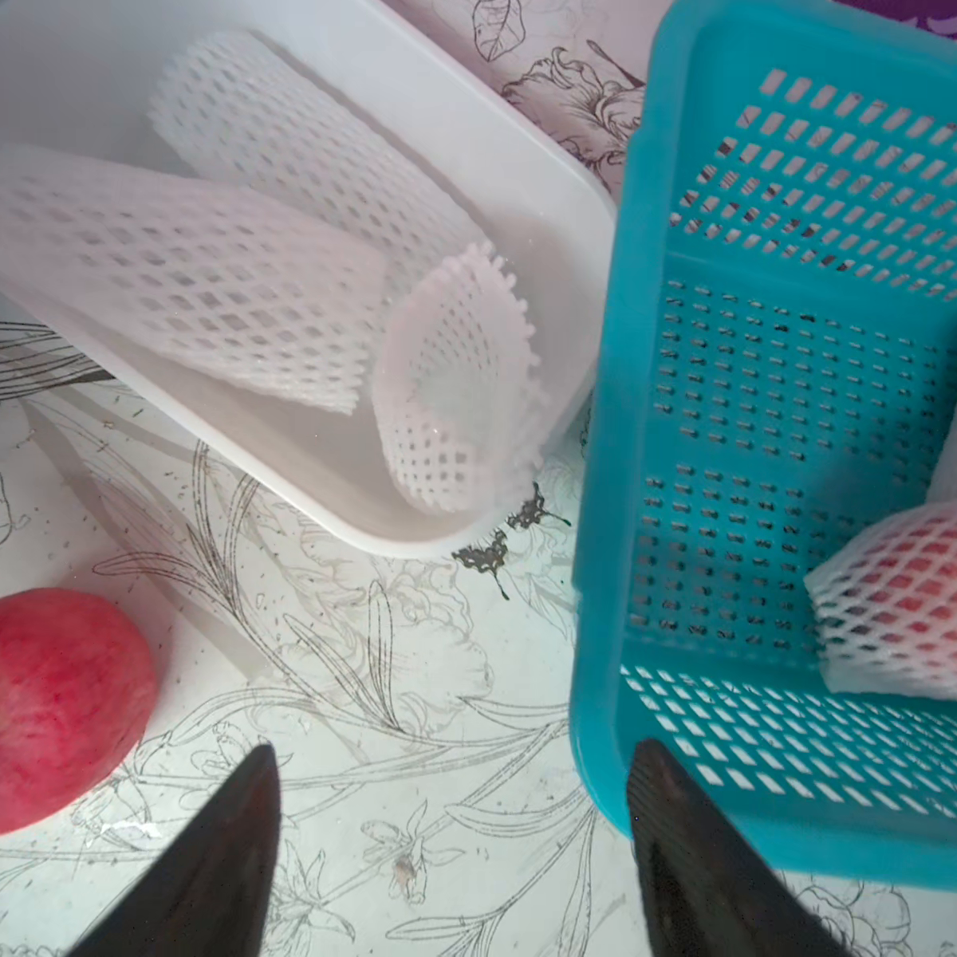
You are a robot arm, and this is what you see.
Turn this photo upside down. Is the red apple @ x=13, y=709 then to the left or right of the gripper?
right
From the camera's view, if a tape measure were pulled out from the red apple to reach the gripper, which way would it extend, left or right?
right
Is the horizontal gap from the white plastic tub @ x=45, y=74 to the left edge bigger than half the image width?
no
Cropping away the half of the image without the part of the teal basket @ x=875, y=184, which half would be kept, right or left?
right
